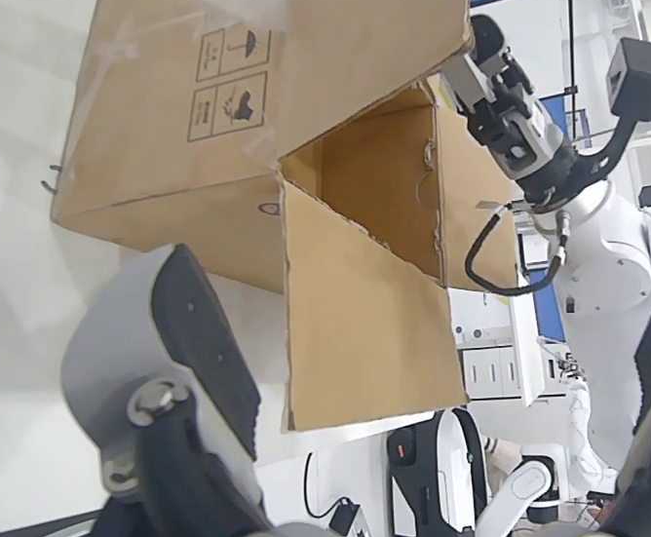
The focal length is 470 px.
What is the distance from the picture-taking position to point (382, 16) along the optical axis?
0.196 meters

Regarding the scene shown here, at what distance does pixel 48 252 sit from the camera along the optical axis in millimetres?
316

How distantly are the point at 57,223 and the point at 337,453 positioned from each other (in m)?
1.648

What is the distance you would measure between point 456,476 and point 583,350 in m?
1.751

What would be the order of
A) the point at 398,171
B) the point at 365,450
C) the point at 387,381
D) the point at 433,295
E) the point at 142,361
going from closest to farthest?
the point at 142,361 → the point at 387,381 → the point at 433,295 → the point at 398,171 → the point at 365,450

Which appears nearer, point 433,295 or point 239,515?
point 239,515

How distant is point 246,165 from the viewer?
247 millimetres

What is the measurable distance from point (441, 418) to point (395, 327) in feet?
5.963

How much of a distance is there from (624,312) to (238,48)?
0.377 metres

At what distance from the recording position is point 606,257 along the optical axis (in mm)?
359

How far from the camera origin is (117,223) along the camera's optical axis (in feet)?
1.028

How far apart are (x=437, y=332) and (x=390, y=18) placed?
0.294 m

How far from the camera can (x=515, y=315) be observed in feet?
5.842

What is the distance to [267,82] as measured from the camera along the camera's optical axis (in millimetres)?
255

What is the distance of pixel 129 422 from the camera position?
0.298ft

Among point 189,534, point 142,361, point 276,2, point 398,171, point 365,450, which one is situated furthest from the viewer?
point 365,450

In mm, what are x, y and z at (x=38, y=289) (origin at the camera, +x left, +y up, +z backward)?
(165, -12, -308)

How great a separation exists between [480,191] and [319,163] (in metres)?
0.208

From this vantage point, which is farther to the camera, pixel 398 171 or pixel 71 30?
pixel 398 171

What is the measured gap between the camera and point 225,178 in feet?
0.825

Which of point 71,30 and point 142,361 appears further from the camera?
point 71,30

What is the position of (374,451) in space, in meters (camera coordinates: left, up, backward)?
(-0.211, -0.796, -2.026)

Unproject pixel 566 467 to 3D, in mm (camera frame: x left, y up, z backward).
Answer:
(-1036, -880, -1866)
